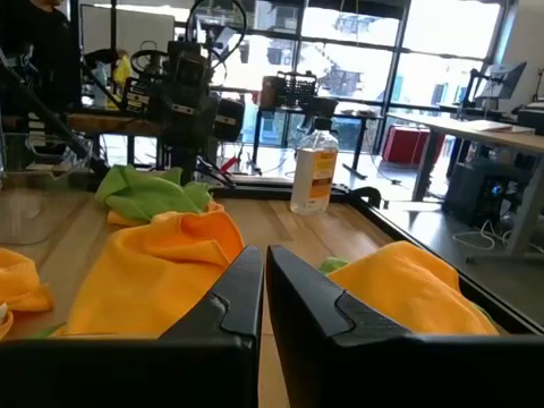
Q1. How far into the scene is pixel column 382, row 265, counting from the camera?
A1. 0.42 metres

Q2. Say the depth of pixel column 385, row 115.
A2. 4.64 metres

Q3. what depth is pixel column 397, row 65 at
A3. 4.54 metres

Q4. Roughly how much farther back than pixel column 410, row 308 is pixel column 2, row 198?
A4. 0.27 metres

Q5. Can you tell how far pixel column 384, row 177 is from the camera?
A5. 4.79 metres

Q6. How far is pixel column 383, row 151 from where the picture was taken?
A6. 4.98 metres

